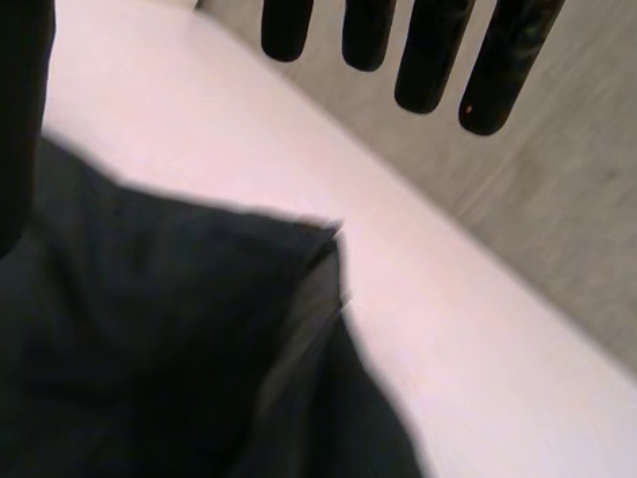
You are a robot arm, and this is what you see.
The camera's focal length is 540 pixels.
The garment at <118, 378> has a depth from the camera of 25.4cm.
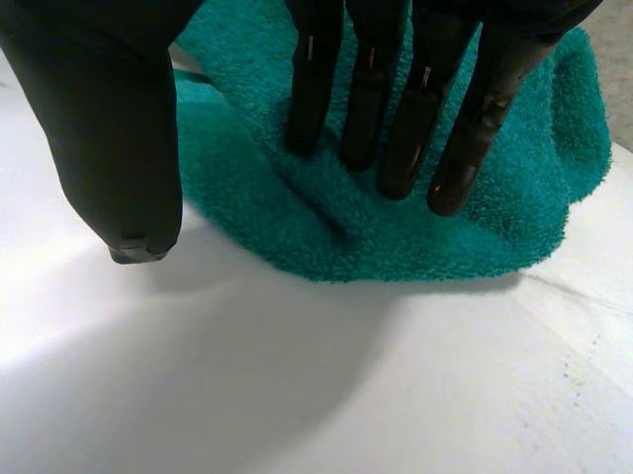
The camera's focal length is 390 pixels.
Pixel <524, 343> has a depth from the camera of 16.4cm.
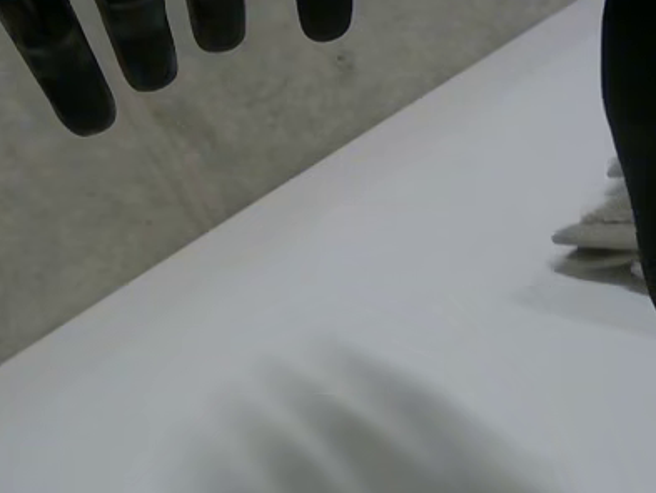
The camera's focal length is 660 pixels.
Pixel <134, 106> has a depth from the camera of 60.7cm.
